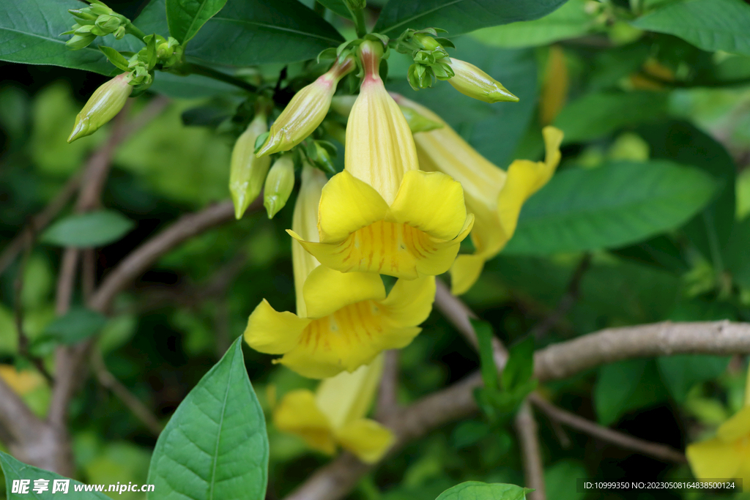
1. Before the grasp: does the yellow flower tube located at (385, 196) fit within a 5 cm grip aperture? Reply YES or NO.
YES
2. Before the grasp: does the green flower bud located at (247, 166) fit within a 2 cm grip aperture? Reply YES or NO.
YES
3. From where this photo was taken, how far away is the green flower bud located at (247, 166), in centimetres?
Roughly 15.2 cm.
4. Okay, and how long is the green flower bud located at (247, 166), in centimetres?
I'd guess 2.2 cm.
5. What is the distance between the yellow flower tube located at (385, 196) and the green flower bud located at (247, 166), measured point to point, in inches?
Looks like 1.2 in.
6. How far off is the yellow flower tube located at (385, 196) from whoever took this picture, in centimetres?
Close to 14.4 cm.
